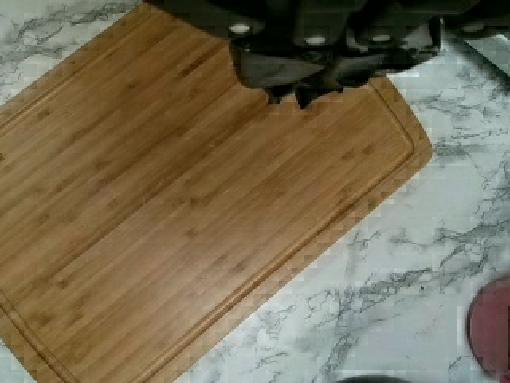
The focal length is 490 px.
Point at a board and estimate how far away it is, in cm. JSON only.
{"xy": [161, 222], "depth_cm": 44.5}
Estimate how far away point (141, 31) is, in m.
0.482
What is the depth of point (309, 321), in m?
0.439
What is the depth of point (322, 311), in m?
0.441
